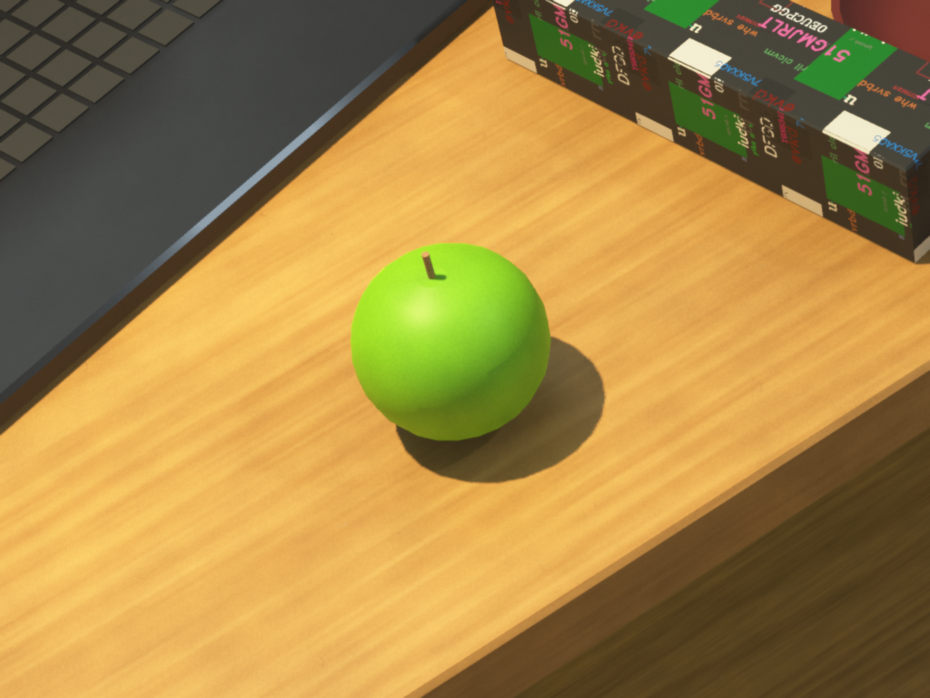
Prompt: Under 400 millimetres from the camera, the spot at 357,640?
Response: No

Prompt: Work out how far the spot at 737,423 is from the camera's viewpoint. A rough figure will do.
Response: Approximately 836 millimetres.

Prompt: Please determine how far apart the spot at 67,131 and the spot at 364,158 are. A rough figure will do.
Response: About 117 millimetres apart.

Prompt: Has the spot at 67,131 got more than 2300 millimetres of space between it and the camera?
Response: No

